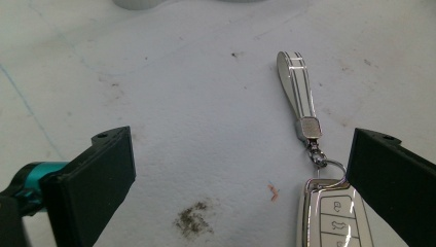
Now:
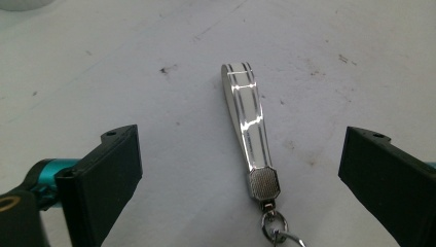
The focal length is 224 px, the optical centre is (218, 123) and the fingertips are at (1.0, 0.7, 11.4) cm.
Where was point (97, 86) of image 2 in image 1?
[187, 59]
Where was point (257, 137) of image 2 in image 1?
[306, 98]
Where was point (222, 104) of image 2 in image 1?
[277, 80]
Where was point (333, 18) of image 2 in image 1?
[360, 35]
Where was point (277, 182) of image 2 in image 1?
[319, 129]
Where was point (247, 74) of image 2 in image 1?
[299, 60]
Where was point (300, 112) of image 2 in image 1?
[335, 92]
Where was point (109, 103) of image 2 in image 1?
[196, 70]
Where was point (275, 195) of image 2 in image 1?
[318, 136]
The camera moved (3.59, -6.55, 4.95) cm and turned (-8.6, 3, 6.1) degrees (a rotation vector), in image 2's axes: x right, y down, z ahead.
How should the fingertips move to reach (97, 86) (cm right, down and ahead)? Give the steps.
Match in image 1: (187, 59)
Lens distortion: small
Corrected for the turn = (187, 59) rotated by (8.6, -3, -6.1) degrees = (164, 25)
Parallax in x = 164 - 97 = 67 px
Pixels from centre = 164 - 218 = -54 px
Depth = (focal length * move right - pixels from centre * move ahead) / parallax = (224 * 3.59 - (-54) * 4.95) / 67 = (804.16 - (-267.3)) / 67 = 1071.46 / 67 = 16.0 cm
Right of the camera = (x - centre x) * depth / focal length = (97 - 218) * 16.0 / 224 = -8.6 cm
Down from the camera = (y - centre y) * depth / focal length = (86 - 123) * 16.0 / 224 = -2.6 cm
From the fingertips = (right, down, depth) - fingertips = (-8.6, -2.6, 16.0) - (1.0, 0.7, 11.4) = (-9.6, -3.3, 4.6) cm
Between the fingers? no
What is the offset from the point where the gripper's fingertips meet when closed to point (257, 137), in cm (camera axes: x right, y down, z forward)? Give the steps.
Match in image 1: (306, 98)
Lens distortion: small
Corrected for the turn = (306, 98) rotated by (8.6, -3, -6.1) degrees = (290, 55)
Parallax in y = 55 - 137 = -82 px
Pixels from centre = 55 - 123 = -68 px
Depth = (focal length * move down - pixels from centre * move ahead) / parallax = (224 * (-6.55) - (-68) * 4.95) / (-82) = (-1467.2 - (-336.6)) / (-82) = -1130.6 / (-82) = 13.8 cm
Right of the camera = (x - centre x) * depth / focal length = (257 - 218) * 13.8 / 224 = 2.4 cm
Down from the camera = (y - centre y) * depth / focal length = (137 - 123) * 13.8 / 224 = 0.9 cm
From the fingertips = (right, down, depth) - fingertips = (2.4, 0.9, 13.8) - (1.0, 0.7, 11.4) = (1.4, 0.2, 2.4) cm
Between the fingers? no
